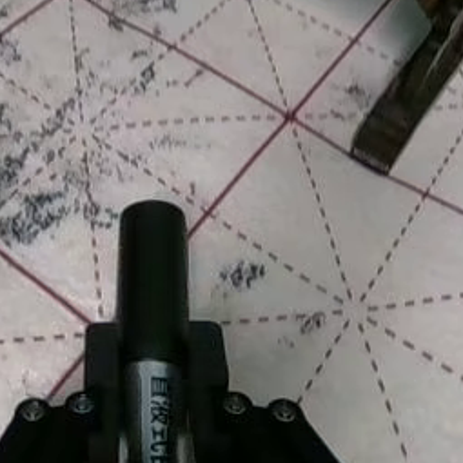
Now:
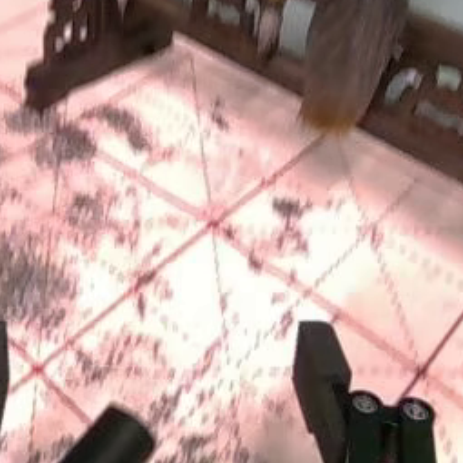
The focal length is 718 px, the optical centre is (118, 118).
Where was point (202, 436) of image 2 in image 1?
[48, 194]
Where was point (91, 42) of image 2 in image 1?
out of view
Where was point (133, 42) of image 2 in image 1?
out of view
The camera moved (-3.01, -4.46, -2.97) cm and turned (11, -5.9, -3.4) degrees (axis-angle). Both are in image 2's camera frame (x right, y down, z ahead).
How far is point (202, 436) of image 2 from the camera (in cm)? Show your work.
In image 1: (48, 194)
Lens distortion: small
With the camera's turn undone = (48, 194) rotated by (-11, 5.9, 3.4) degrees = (112, 335)
Disparity in y = 335 - 436 = -101 px
Pixels from centre = 335 - 118 = 217 px
Depth = (focal length · move down - pixels from centre · move ahead) / disparity = (718 · (-4.46) - 217 · (-2.97)) / (-101) = (-3202.28 - (-644.49)) / (-101) = -2557.79 / (-101) = 25.3 cm
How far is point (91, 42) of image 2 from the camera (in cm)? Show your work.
In image 1: out of view, so can't triangulate
Depth by eye ≈ 39.2 cm
